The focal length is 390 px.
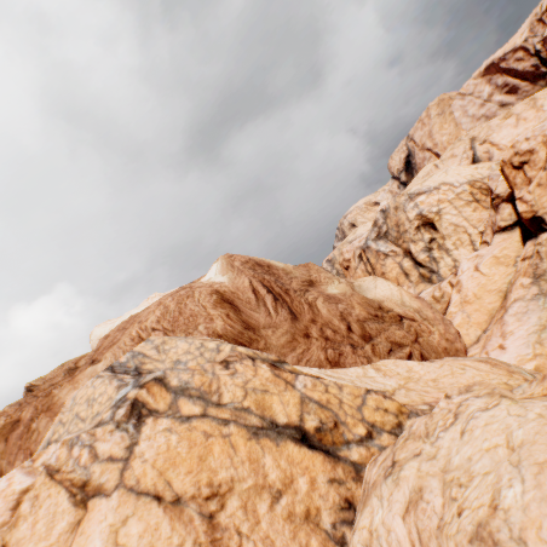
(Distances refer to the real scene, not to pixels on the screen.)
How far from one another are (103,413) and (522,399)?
809 centimetres

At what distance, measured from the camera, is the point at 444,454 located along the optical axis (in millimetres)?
6265

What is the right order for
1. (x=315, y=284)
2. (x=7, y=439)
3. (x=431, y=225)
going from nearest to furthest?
1. (x=7, y=439)
2. (x=315, y=284)
3. (x=431, y=225)

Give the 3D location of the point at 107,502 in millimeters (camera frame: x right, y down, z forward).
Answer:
(-2674, 3708, 6502)

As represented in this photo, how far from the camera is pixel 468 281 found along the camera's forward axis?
2511cm

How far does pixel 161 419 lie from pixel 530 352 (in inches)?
686

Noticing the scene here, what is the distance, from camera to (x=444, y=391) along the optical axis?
525 inches

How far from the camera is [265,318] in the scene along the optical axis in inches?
606

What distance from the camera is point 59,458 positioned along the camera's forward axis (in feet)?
24.5

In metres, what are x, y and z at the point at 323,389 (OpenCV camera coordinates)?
(1.33, 3.01, 10.12)

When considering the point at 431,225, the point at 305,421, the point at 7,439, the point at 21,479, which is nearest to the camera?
the point at 21,479

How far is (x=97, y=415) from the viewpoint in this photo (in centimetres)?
864

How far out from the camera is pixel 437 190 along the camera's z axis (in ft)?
127

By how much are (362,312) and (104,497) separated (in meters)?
13.6

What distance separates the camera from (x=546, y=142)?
2131 cm

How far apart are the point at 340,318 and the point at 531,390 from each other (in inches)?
410

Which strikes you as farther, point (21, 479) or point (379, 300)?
point (379, 300)

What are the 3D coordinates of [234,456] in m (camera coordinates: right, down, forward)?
(-0.75, 3.57, 7.69)

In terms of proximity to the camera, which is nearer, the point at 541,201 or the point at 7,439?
the point at 7,439

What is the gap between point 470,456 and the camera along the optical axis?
574cm

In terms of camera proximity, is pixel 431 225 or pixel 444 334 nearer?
pixel 444 334

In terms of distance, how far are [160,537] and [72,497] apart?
6.21ft

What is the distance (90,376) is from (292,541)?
9.76 metres
